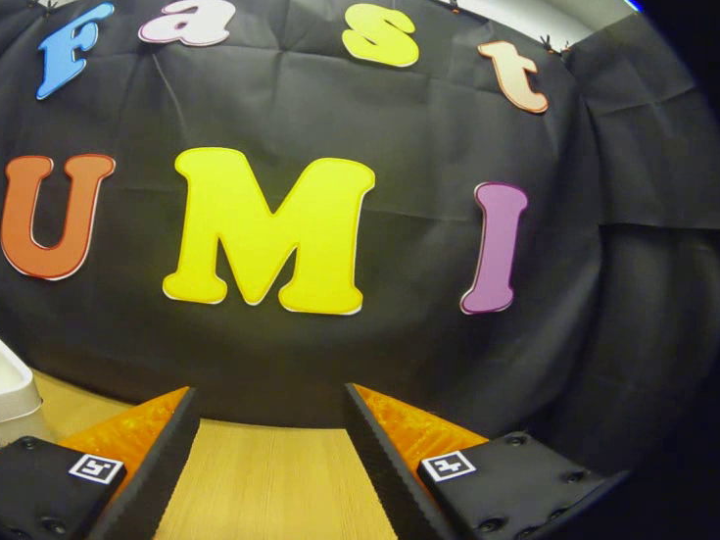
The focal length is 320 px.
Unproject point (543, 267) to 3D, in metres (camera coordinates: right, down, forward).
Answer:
(0.513, 0.001, 0.769)

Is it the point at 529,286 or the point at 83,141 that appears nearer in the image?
the point at 83,141

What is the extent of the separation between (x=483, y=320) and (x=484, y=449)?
72.2 cm

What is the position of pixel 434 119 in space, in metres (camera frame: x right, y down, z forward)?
(0.203, -0.397, 0.675)

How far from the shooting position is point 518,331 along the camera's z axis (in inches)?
30.71

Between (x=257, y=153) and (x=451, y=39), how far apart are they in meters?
0.736

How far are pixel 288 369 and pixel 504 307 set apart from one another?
1.797 ft

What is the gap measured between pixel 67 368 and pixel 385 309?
2.686 ft

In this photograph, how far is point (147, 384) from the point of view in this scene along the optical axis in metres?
0.581

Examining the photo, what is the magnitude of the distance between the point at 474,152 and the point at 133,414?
812 mm

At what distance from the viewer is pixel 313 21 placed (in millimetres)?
604

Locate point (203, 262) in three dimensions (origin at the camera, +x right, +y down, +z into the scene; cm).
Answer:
(-31.6, -1.6, 58.7)

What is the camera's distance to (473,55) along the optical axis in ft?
2.339

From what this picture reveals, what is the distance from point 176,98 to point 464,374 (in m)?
1.044

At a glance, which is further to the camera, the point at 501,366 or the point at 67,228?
the point at 501,366

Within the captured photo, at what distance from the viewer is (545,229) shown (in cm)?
75.7

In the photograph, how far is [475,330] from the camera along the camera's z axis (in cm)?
74.3

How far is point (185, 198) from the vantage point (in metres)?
0.569

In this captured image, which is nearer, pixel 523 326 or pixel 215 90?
pixel 215 90

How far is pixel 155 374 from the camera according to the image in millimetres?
584

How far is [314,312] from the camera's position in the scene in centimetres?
64.4
